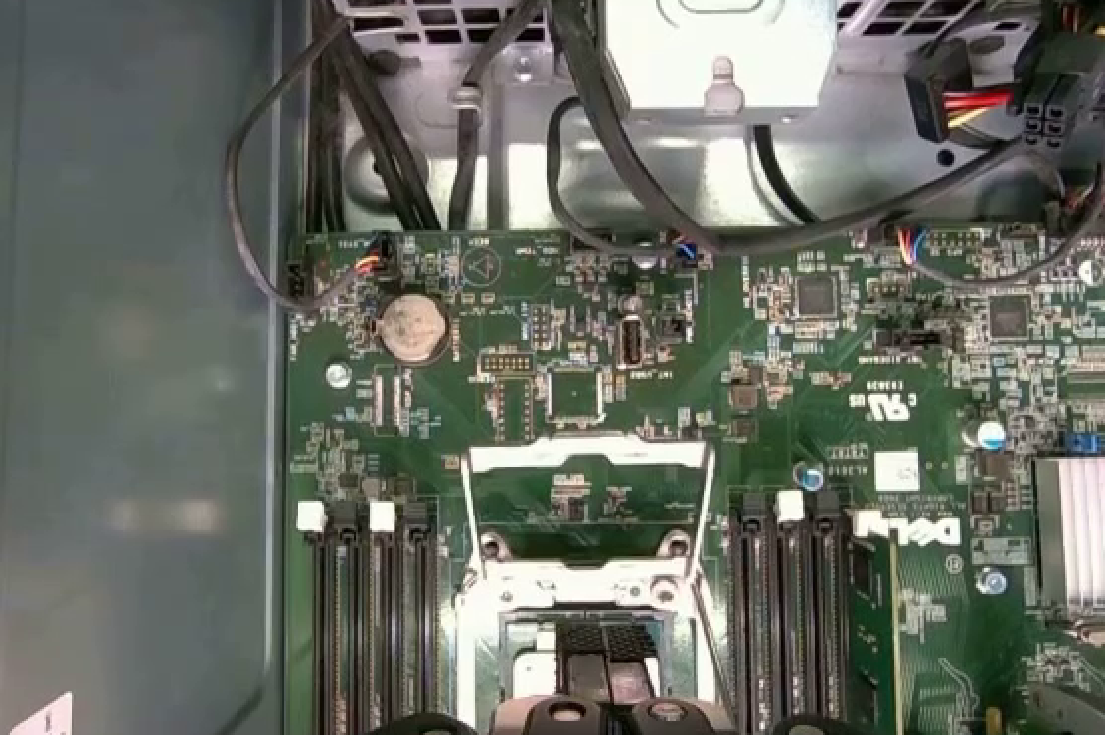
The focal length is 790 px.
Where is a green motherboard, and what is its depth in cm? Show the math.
Position in the image: (778, 461)
Edge pixels: (287, 497), (1041, 510)
Size in the image = √((1041 − 287)² + (510 − 497)²) = 754 px
Physical size ≈ 22.7 cm
Distance = focal length × physical size / size in the image = 790 × 22.7 / 754 = 23.8 cm
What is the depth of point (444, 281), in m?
0.243
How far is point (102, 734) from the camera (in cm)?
14.6
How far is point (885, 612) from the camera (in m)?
0.204
